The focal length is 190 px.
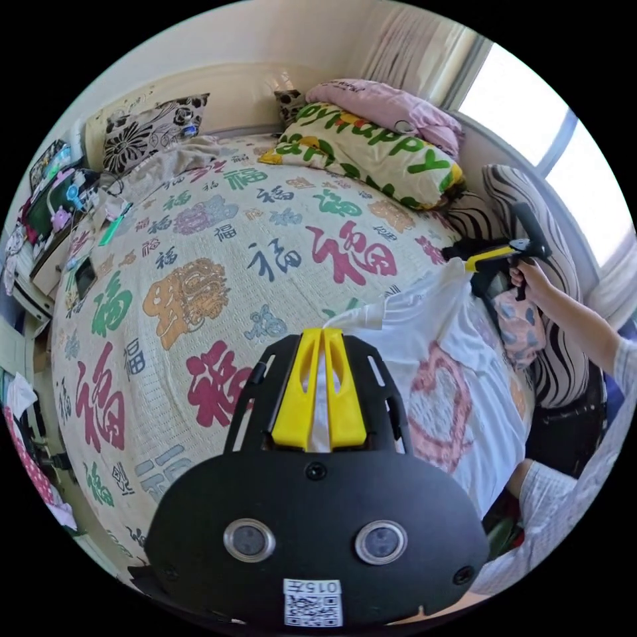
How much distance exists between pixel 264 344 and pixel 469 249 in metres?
0.729

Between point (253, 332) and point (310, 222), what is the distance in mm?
314

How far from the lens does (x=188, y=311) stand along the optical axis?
288mm

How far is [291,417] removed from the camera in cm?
6.7

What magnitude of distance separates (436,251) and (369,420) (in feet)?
2.101

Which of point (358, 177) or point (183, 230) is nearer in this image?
point (183, 230)

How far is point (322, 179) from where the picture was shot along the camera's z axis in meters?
0.554

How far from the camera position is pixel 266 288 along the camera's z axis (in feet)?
1.093

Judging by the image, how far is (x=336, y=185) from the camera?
55.2 cm

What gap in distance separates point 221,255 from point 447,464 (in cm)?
63.4

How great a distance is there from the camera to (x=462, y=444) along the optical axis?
0.276 m

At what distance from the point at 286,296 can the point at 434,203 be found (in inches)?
25.89

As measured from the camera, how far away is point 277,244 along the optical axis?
1.253 ft

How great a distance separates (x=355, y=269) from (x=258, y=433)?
377 millimetres

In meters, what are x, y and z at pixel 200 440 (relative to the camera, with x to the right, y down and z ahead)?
(-0.180, 0.172, 0.213)

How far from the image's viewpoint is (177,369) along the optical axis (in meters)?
0.245

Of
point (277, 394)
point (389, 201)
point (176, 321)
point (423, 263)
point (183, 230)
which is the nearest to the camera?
point (277, 394)

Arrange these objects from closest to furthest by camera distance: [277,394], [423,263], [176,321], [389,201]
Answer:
[277,394] < [176,321] < [423,263] < [389,201]

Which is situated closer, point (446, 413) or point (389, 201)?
point (446, 413)

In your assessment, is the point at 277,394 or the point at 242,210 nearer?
the point at 277,394

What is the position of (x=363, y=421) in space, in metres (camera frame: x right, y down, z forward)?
(0.017, 0.037, 0.065)

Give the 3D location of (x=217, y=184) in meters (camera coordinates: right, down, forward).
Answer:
(-0.340, -0.467, 0.456)

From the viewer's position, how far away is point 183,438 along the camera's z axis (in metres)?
0.206
